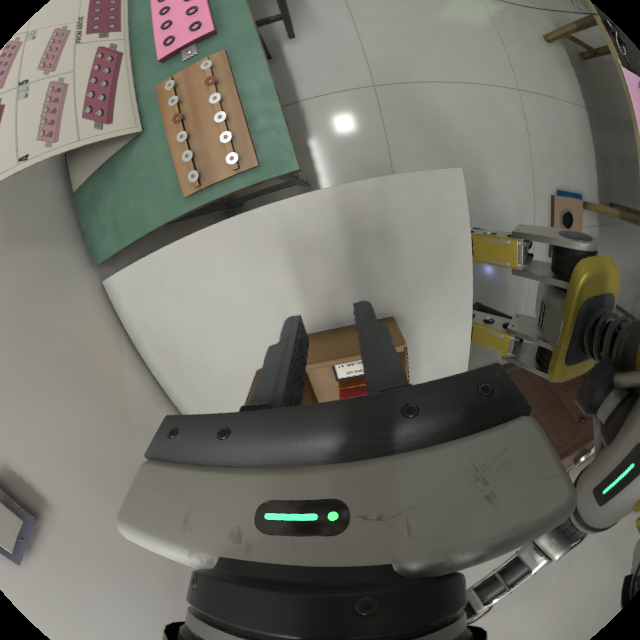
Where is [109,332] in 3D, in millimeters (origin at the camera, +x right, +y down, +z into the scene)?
(-381, 23, 345)

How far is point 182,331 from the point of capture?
1.236ft

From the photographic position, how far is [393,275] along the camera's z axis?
0.322m

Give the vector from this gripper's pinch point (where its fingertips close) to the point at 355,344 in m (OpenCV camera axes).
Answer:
(0.038, 0.029, 0.160)

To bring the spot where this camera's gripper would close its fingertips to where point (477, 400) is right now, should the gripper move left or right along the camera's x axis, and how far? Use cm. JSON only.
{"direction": "right", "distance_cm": 3.2}

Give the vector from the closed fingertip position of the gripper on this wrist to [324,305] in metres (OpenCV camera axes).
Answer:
(0.000, -0.022, 0.194)

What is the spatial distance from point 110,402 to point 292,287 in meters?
0.374

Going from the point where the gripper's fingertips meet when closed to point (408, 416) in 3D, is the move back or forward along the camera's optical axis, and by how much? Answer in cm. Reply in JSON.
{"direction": "back", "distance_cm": 9.9}

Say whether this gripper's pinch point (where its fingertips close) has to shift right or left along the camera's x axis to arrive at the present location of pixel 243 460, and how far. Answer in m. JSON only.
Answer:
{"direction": "left", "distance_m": 0.025}

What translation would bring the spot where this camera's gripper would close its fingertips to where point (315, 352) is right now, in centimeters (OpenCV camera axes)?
(-1.2, 4.0, 16.8)

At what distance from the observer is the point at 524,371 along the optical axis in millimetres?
1212

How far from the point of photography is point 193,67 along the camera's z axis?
178mm

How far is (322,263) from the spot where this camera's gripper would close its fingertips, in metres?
0.182

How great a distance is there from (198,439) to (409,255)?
1.025ft

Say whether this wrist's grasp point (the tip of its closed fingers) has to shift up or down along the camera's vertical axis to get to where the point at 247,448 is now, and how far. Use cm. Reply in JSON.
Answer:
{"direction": "down", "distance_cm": 3.1}

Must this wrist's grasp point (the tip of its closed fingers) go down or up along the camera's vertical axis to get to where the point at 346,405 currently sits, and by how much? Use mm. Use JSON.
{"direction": "down", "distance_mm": 21}

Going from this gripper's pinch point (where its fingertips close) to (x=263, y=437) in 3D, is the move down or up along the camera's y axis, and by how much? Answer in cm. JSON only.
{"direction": "down", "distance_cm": 2.9}

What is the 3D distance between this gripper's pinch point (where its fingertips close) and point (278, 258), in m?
0.192

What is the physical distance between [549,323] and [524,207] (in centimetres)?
97.3

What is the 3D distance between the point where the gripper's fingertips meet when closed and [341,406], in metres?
0.092
